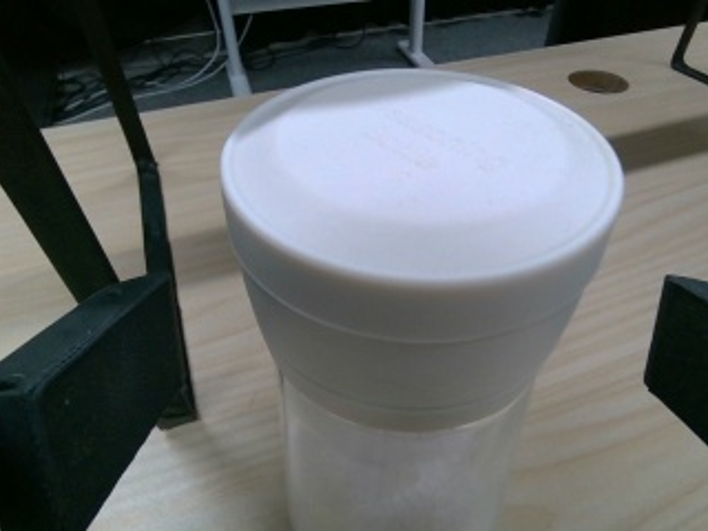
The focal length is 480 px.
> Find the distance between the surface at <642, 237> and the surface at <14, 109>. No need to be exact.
approx. 28 centimetres
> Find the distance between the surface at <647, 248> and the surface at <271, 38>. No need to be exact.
approx. 186 centimetres
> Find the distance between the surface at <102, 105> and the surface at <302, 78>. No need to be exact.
approx. 67 centimetres
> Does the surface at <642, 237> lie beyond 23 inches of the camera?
nope
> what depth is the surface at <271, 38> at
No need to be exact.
approx. 183 centimetres
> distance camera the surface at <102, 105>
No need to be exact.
approx. 161 centimetres
